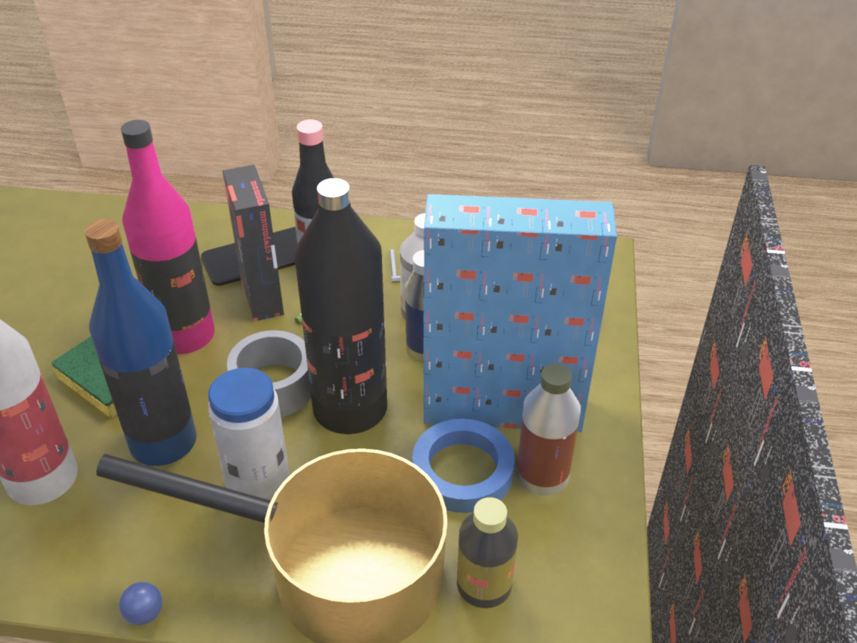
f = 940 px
Could you estimate how far the bottle @ column 138, row 355 is from the camera? 0.932 m
Could you estimate how far the box @ column 510, row 301 is from the camera? 0.954 m
Which sits closer to the camera, the surface at column 115, row 58 or the pot @ column 336, row 539, in this frame? the pot @ column 336, row 539
How far into the scene is the surface at column 257, row 239, counting from the camera? 1.132 m
Please determine how far apart the box @ column 510, row 301 and the bottle @ column 138, row 355 are. 0.373 m
Estimate the distance from the camera to the surface at column 509, row 305. 0.958 m
what's the real distance the surface at column 348, row 616 to the pot @ column 336, row 539 0.142 m
